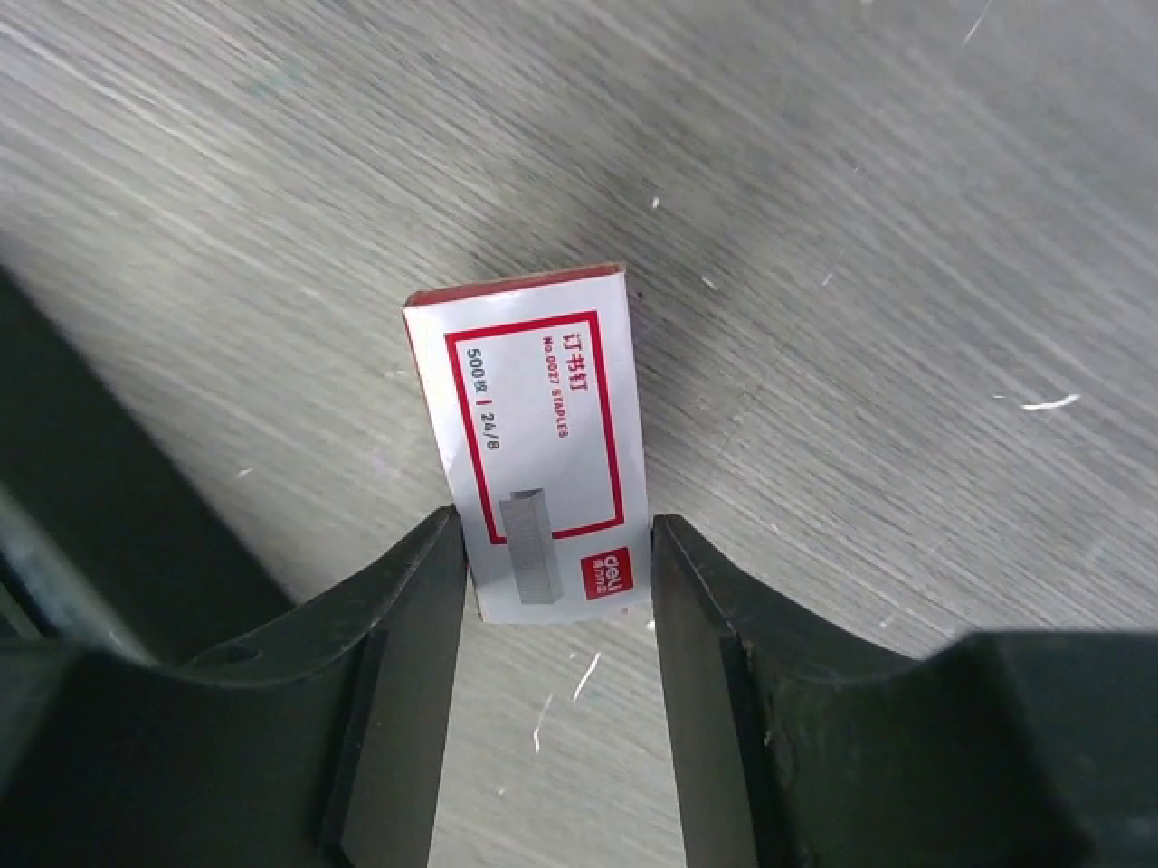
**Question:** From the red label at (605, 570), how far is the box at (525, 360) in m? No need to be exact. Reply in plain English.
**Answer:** Roughly 0.05 metres in a straight line.

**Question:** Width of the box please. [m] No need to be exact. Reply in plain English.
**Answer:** My estimate is 0.04 metres.

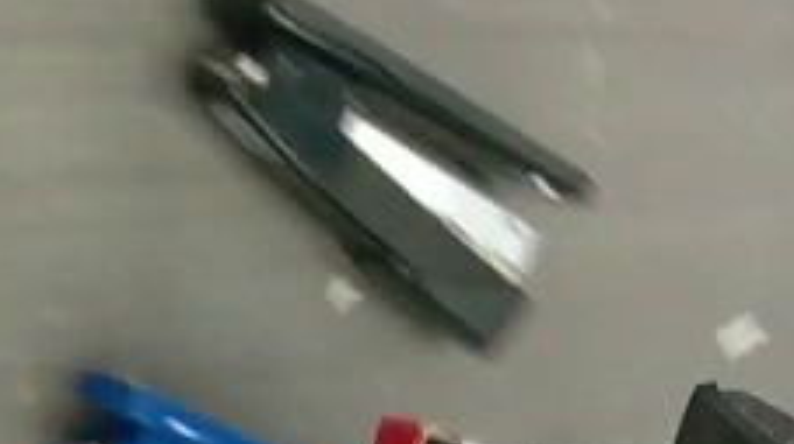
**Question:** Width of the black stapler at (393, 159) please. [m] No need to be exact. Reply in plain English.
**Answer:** My estimate is 0.05 metres.

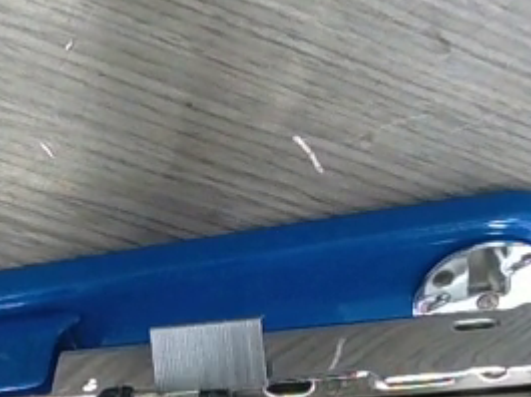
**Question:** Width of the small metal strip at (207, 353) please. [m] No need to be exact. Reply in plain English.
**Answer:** My estimate is 0.01 metres.

